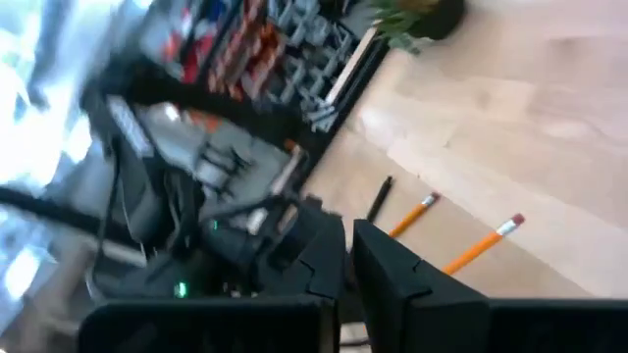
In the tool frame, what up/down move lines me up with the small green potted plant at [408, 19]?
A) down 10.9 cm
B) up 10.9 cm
B)

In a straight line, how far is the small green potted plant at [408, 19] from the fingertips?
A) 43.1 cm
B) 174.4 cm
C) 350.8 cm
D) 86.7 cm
A)

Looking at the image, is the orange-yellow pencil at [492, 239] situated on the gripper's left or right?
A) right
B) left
A)

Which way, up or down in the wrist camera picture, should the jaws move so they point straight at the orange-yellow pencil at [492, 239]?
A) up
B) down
B)

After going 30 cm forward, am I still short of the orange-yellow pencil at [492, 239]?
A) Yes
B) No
B)

